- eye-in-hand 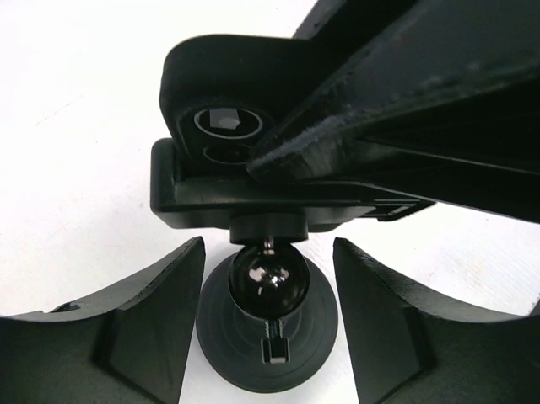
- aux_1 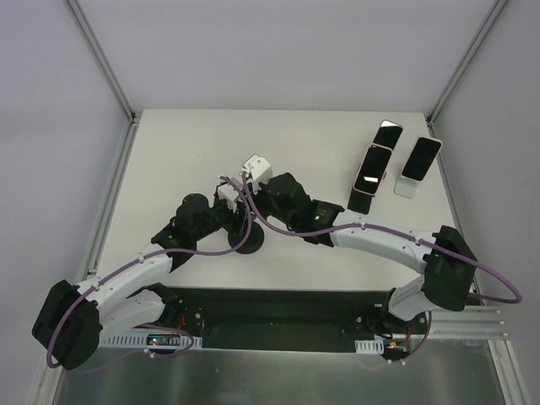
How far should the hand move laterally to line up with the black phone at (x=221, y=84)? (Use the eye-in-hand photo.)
left 0.3 in
